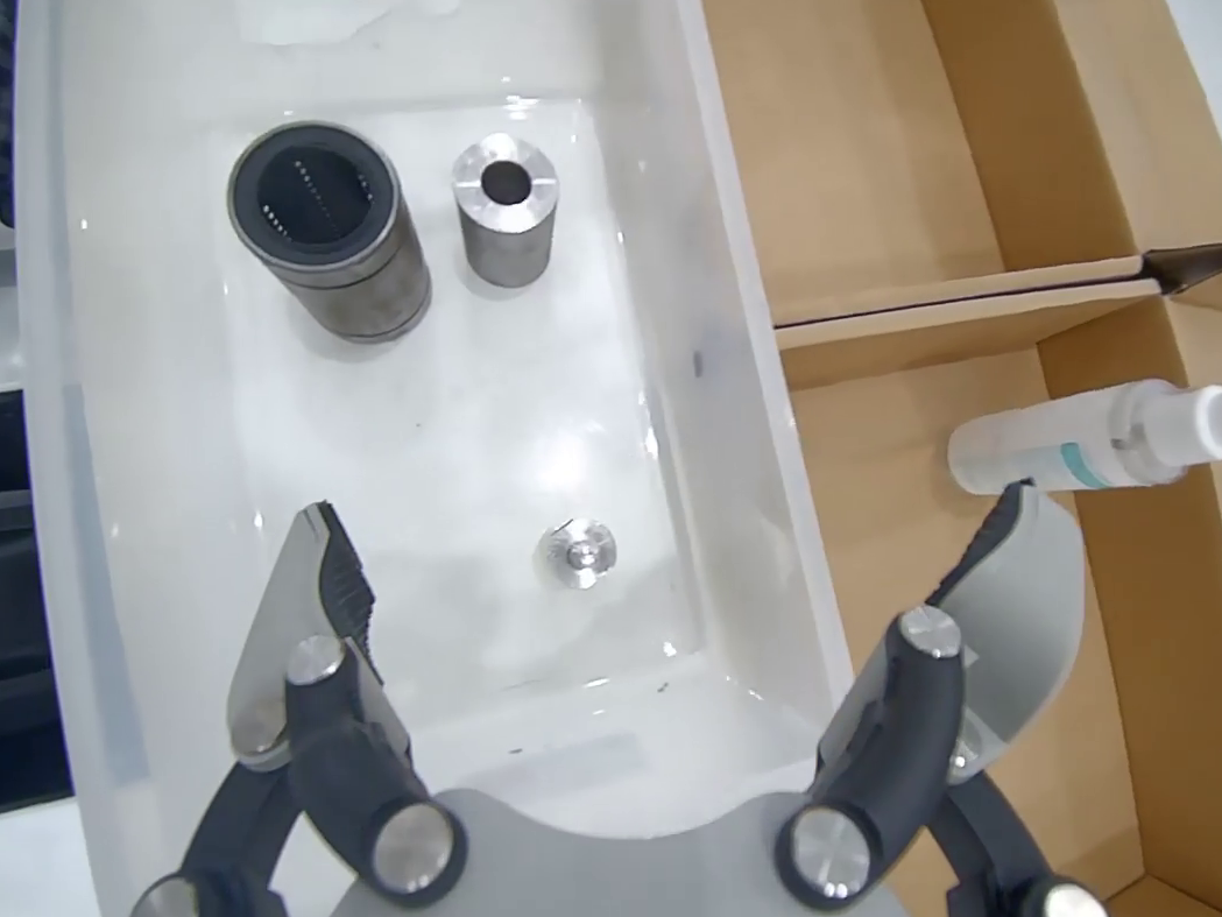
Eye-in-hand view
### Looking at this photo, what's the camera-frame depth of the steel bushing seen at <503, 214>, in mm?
Around 201 mm.

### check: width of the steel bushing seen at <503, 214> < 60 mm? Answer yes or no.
Yes.

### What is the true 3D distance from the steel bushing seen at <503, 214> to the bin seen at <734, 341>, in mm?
My estimate is 98 mm.

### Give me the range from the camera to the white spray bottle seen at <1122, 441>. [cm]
Close to 19.5 cm.

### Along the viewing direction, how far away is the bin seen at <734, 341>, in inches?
The depth is 7.0 in.

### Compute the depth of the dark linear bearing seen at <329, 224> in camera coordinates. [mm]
206 mm.

